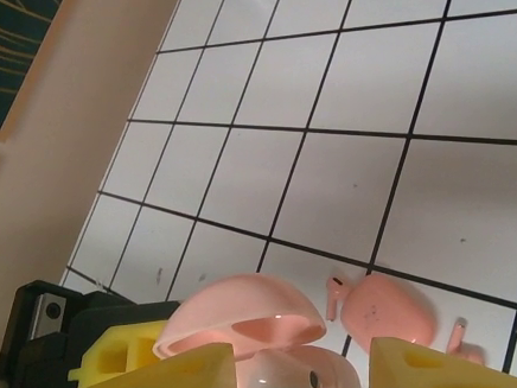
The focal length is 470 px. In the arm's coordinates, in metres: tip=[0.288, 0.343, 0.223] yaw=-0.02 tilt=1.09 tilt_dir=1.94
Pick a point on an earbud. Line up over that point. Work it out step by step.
Earbud: pixel (283, 382)
Going straight down, the gripper lands at: (354, 376)
Offset right in the picture ≈ -0.012 m
Offset up in the picture ≈ -0.001 m
Picture right, in the arm's axes = (cos(yaw), sin(yaw)) = (cos(-0.02), sin(-0.02)) = (1.000, -0.020)
Picture up, in the arm's axes = (-sin(yaw), cos(yaw)) = (0.020, 1.000)
Move = offset right × picture right + offset up × picture up = -0.012 × (1.000, -0.020) + (-0.001) × (0.020, 1.000) = (-0.012, -0.001) m
Target = tip + move = (0.288, 0.343) + (-0.012, -0.001) = (0.276, 0.342) m
Length of the move = √((-0.012)² + (-0.001)²) = 0.012 m
Lined up before moving (within 0.02 m)? 0.012 < 0.02, so yes
